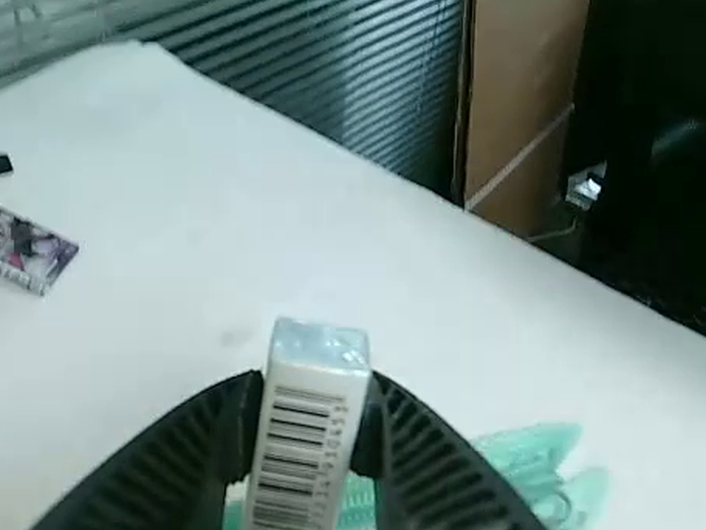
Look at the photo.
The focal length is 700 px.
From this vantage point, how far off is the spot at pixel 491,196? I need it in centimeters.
Roughly 142.6 cm
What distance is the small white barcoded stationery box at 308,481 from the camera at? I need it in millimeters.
Roughly 132 mm
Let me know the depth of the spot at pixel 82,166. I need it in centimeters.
Roughly 58.5 cm
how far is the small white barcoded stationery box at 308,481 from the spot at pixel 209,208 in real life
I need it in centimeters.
Roughly 44.4 cm
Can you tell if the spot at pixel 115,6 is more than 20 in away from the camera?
Yes
